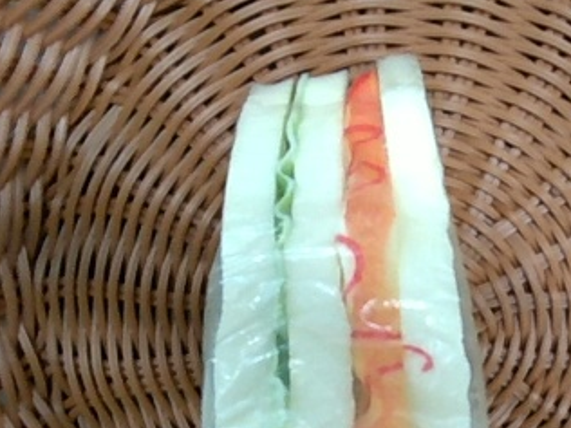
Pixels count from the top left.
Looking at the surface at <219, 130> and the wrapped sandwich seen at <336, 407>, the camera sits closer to the wrapped sandwich seen at <336, 407>.
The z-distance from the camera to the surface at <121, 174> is 21.8 centimetres.
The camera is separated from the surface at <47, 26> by 19.6 centimetres.
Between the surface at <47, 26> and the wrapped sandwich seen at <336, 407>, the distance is 12.7 centimetres.
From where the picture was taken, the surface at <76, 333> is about 22.2 centimetres away.
